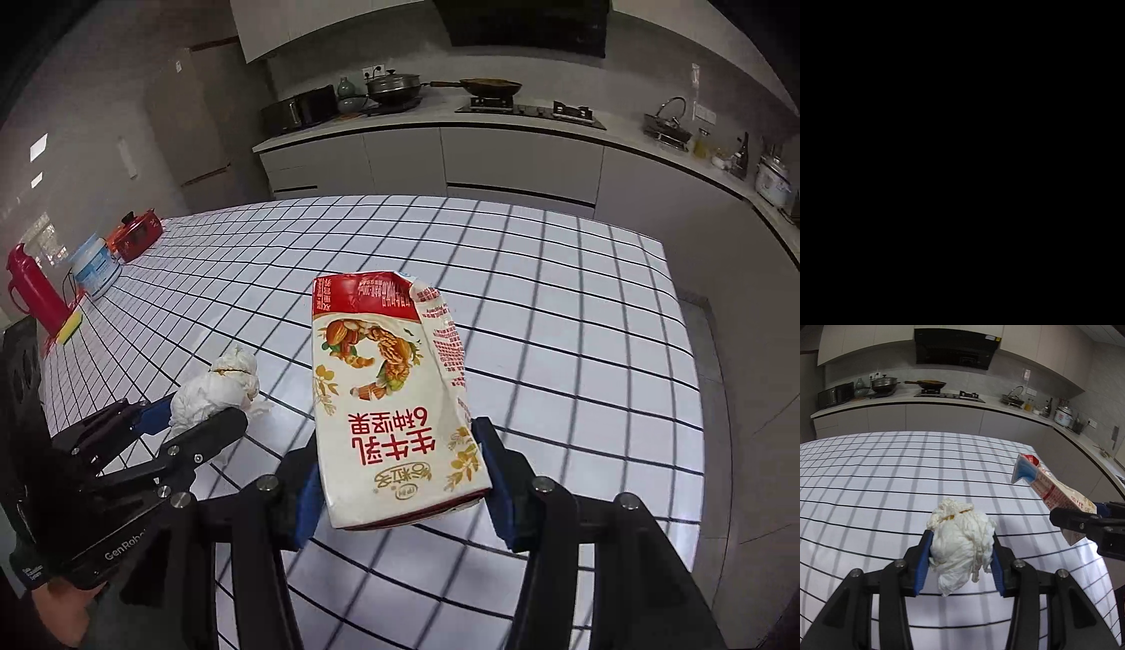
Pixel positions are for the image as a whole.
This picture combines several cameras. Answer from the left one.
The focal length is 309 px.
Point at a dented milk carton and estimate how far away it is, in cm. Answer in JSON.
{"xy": [394, 395], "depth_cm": 10.1}
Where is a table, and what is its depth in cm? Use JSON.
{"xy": [574, 320], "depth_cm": 23.4}
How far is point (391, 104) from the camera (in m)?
1.356
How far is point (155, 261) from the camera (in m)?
0.514
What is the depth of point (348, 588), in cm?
13.8
